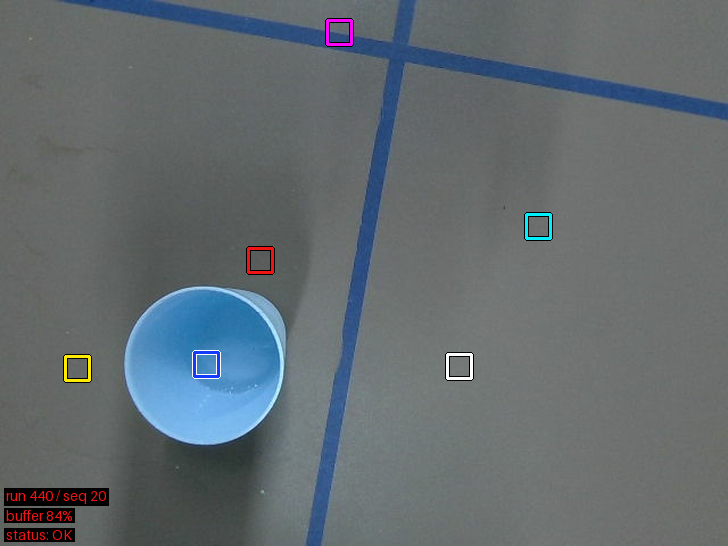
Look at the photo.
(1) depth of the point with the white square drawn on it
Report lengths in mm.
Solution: 344mm
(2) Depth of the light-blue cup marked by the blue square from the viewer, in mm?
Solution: 331mm
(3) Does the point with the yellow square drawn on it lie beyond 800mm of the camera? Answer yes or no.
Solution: no
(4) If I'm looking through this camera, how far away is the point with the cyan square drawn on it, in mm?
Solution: 340mm
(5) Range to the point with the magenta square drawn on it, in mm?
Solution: 329mm
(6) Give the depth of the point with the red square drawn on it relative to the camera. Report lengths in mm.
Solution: 336mm
